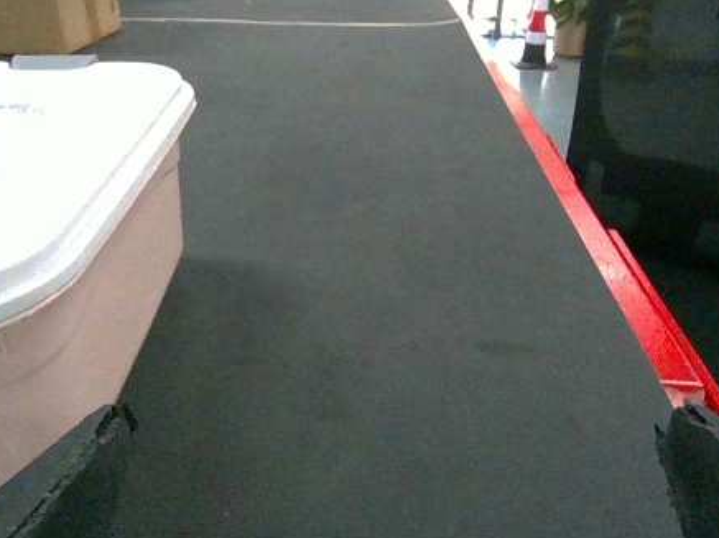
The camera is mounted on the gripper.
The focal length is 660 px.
> tool tip to the red strip at pixel column 686, row 379, distance please
Use a full sentence.
Distance from the claw tips to the red strip at pixel column 686, row 379 is estimated at 41.8 centimetres.
